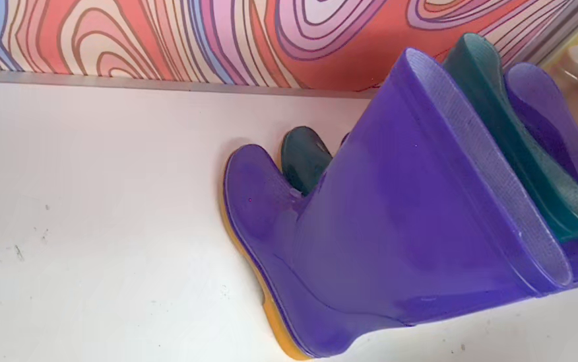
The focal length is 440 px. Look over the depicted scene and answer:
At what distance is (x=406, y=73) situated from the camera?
316 millimetres

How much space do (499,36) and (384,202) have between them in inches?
24.34

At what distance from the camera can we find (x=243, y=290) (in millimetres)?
480

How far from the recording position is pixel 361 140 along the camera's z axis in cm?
35.1

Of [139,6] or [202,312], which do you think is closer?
[202,312]

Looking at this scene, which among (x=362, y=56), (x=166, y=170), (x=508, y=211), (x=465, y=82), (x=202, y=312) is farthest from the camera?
(x=362, y=56)

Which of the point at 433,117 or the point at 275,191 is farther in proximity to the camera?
the point at 275,191

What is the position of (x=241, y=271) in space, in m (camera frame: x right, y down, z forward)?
(-0.055, 0.094, 0.491)

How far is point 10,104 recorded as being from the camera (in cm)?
47.2

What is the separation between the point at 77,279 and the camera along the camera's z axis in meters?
0.407

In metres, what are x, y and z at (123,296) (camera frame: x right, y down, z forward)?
(-0.165, 0.107, 0.418)

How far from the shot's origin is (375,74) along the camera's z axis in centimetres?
78.2

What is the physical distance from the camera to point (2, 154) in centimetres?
43.6

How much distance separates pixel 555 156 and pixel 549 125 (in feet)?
0.076

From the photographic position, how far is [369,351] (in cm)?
51.0

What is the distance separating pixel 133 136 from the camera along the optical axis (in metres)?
0.523

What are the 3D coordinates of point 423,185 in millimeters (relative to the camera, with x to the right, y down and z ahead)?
(86, 3, 307)

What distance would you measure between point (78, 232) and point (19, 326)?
10.0cm

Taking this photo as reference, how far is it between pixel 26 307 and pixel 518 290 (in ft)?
1.260

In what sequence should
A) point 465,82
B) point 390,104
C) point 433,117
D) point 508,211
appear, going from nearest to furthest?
point 508,211
point 433,117
point 390,104
point 465,82

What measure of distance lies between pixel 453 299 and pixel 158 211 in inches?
12.23

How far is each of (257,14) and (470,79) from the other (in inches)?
13.05
